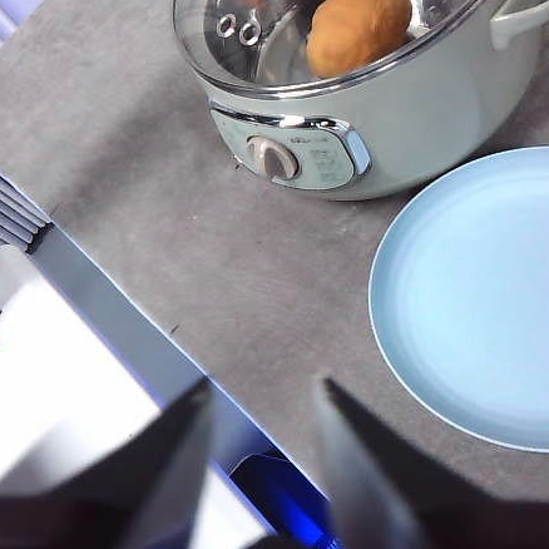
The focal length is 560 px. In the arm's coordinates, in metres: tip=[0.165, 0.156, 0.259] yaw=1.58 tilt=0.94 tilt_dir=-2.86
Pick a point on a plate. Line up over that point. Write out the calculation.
Plate: pixel (513, 276)
Where the gripper would land: (405, 522)
Gap right in the picture ~ 0.087 m
Gap up in the picture ~ 0.144 m
Picture right, in the arm's axes = (cos(yaw), sin(yaw)) = (cos(1.58), sin(1.58)) = (-0.009, 1.000)
Picture up, in the arm's axes = (-sin(yaw), cos(yaw)) = (-1.000, -0.009)
Move = gap right * picture right + gap up * picture up = 0.087 * (-0.009, 1.000) + 0.144 * (-1.000, -0.009) = (-0.145, 0.086) m
Goal = tip + move = (0.165, 0.156) + (-0.145, 0.086) = (0.020, 0.242) m
Length of the move = sqrt((-0.145)**2 + 0.086**2) = 0.169 m
Lined up before moving (within 0.02 m)? 0.169 >= 0.02, so no
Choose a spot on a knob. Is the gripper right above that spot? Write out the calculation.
Knob: pixel (273, 159)
Where the gripper would land: (405, 522)
Gap right in the picture ~ -0.051 m
Gap up in the picture ~ 0.217 m
Picture right, in the arm's axes = (cos(yaw), sin(yaw)) = (cos(1.58), sin(1.58)) = (-0.009, 1.000)
Picture up, in the arm's axes = (-sin(yaw), cos(yaw)) = (-1.000, -0.009)
Move = gap right * picture right + gap up * picture up = -0.051 * (-0.009, 1.000) + 0.217 * (-1.000, -0.009) = (-0.217, -0.053) m
Goal = tip + move = (0.165, 0.156) + (-0.217, -0.053) = (-0.052, 0.103) m
Length of the move = sqrt((-0.217)**2 + (-0.053)**2) = 0.223 m
Lined up (within 0.02 m)? 0.223 >= 0.02, so no
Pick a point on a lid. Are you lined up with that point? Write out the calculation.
Lid: pixel (240, 30)
Where the gripper would land: (405, 522)
Gap right in the picture ~ -0.078 m
Gap up in the picture ~ 0.357 m
Picture right, in the arm's axes = (cos(yaw), sin(yaw)) = (cos(1.58), sin(1.58)) = (-0.009, 1.000)
Picture up, in the arm's axes = (-sin(yaw), cos(yaw)) = (-1.000, -0.009)
Move = gap right * picture right + gap up * picture up = -0.078 * (-0.009, 1.000) + 0.357 * (-1.000, -0.009) = (-0.356, -0.081) m
Goal = tip + move = (0.165, 0.156) + (-0.356, -0.081) = (-0.191, 0.075) m
Length of the move = sqrt((-0.356)**2 + (-0.081)**2) = 0.365 m
Lined up (within 0.02 m)? 0.365 >= 0.02, so no
